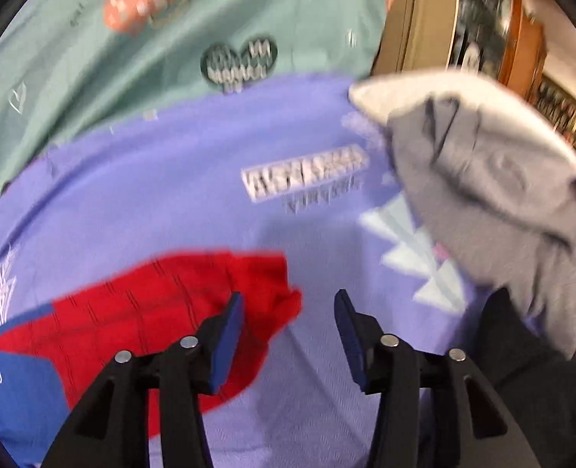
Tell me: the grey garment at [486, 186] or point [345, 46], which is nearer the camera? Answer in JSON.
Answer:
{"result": "grey garment at [486, 186]"}
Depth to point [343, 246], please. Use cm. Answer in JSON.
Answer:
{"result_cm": 23.0}
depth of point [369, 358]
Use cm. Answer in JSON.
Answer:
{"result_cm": 6.9}
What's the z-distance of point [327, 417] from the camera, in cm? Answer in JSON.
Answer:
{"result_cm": 13.3}
